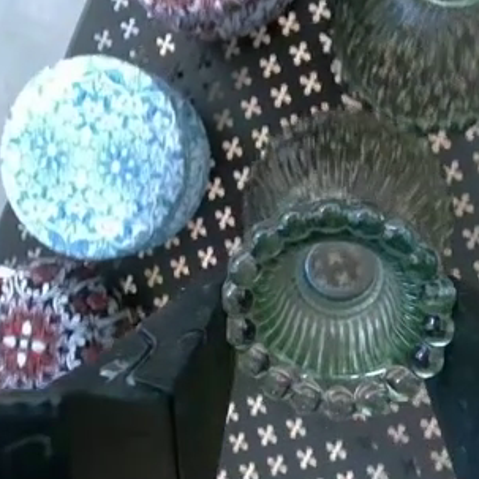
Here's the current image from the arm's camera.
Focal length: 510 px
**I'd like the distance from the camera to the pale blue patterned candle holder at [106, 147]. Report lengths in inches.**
approximately 5.6 in

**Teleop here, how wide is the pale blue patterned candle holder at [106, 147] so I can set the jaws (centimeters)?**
approximately 6.1 cm

